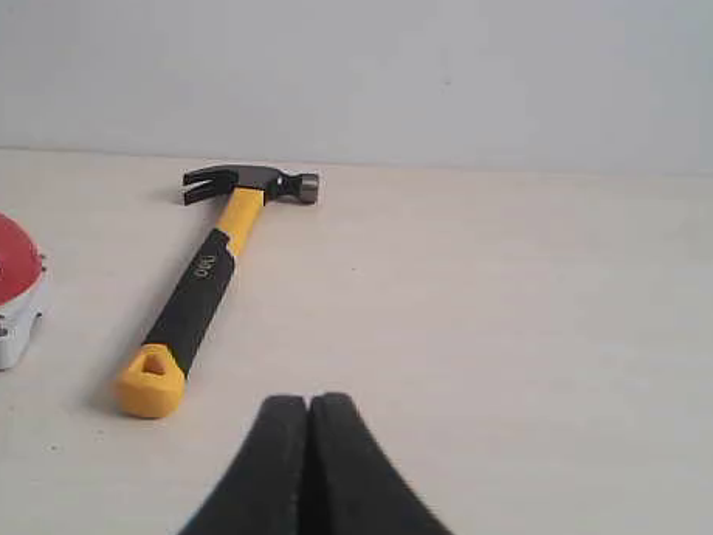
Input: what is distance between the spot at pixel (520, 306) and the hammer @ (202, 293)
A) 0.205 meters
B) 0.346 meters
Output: A) 0.205 meters
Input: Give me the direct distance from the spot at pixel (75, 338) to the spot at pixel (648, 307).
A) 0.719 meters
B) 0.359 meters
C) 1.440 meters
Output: B) 0.359 meters
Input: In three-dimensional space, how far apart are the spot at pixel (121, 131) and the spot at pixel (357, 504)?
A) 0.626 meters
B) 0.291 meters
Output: A) 0.626 meters
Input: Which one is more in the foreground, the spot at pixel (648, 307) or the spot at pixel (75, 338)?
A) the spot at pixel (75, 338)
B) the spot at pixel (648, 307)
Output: A) the spot at pixel (75, 338)
